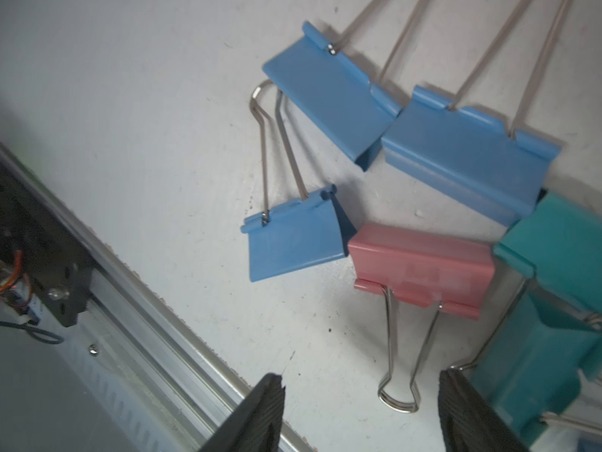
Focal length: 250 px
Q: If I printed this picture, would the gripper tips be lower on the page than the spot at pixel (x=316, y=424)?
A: No.
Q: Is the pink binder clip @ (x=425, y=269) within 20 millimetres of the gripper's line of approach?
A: no
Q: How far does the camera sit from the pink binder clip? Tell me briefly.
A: I'd estimate 86 millimetres.
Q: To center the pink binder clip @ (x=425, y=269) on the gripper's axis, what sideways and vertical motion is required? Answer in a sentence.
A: It's 24 millimetres right and 39 millimetres up in the gripper's frame.
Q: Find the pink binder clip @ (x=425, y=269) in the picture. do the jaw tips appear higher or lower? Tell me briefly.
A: In the picture, the jaw tips appear lower than the pink binder clip @ (x=425, y=269).
